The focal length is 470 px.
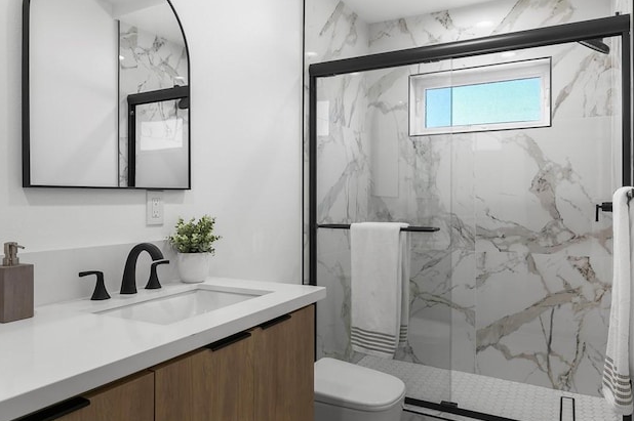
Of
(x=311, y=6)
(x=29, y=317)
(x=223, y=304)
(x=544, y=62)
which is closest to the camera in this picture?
(x=29, y=317)

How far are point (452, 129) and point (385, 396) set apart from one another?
1.24 meters

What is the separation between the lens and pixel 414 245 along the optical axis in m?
2.29

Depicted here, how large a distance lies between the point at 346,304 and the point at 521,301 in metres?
0.93

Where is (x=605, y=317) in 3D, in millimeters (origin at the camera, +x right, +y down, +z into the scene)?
(1336, 493, 2184)

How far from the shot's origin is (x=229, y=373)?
1.13 meters

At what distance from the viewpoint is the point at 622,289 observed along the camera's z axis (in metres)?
1.42

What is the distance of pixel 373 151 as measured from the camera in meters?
2.37

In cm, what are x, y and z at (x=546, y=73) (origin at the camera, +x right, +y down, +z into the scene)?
(110, -66, 225)

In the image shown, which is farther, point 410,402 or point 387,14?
point 387,14

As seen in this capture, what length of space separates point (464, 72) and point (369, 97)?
0.47 metres

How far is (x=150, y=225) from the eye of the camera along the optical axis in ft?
5.33

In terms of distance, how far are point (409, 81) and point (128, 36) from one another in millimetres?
1321

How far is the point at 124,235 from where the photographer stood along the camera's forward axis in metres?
1.53

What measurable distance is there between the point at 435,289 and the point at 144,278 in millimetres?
1354

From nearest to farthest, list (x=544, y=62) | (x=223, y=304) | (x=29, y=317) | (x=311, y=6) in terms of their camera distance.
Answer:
(x=29, y=317) < (x=223, y=304) < (x=544, y=62) < (x=311, y=6)

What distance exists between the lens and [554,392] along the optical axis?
2353 millimetres

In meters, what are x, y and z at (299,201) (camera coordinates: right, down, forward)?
(-0.10, -0.05, 2.58)

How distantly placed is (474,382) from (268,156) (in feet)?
5.27

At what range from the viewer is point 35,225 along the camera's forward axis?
4.14 ft

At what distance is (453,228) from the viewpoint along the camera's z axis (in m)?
2.25

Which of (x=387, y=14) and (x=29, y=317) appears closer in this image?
(x=29, y=317)

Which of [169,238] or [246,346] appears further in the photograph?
[169,238]
